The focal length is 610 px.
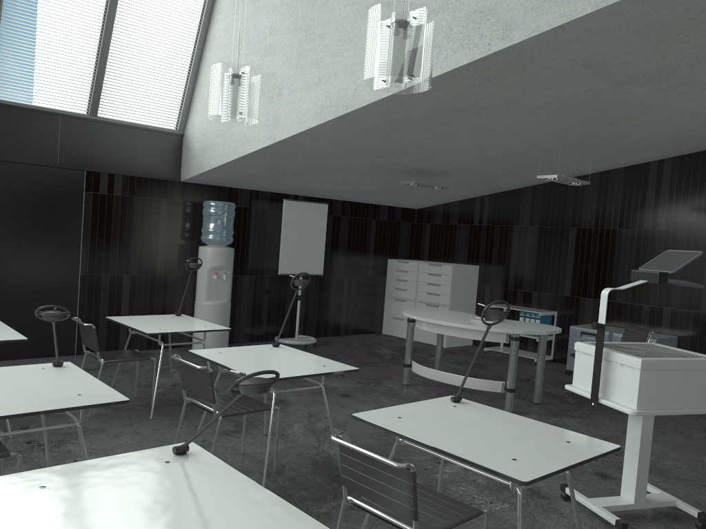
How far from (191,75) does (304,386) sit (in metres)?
3.74

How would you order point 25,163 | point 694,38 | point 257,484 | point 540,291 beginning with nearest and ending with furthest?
point 257,484 → point 694,38 → point 25,163 → point 540,291

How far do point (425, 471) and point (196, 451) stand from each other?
210cm

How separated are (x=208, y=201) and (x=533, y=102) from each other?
385 centimetres

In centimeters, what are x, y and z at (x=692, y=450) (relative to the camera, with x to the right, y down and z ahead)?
(257, 141, 462)

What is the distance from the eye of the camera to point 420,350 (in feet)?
26.8

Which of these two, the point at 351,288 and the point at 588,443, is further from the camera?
the point at 351,288

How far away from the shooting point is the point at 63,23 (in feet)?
19.6

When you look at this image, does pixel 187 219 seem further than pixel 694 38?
Yes

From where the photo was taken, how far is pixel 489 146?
6126 millimetres

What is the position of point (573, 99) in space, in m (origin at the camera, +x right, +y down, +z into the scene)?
(1.74, -1.30, 4.82)

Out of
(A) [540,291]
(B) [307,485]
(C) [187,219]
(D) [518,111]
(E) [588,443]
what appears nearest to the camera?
(E) [588,443]

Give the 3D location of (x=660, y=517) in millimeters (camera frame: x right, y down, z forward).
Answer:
(1718, 1414, 3413)

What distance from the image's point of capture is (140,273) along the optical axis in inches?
273

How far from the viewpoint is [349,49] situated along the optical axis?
4.97 m

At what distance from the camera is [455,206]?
921 centimetres

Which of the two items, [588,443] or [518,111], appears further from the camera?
[518,111]

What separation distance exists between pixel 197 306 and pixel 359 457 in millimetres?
5193

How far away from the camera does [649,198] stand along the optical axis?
705 cm

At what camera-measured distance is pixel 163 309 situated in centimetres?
715

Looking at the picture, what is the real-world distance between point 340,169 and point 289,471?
12.9ft

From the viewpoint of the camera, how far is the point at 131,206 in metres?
6.80

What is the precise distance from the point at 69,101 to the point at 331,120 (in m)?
3.02
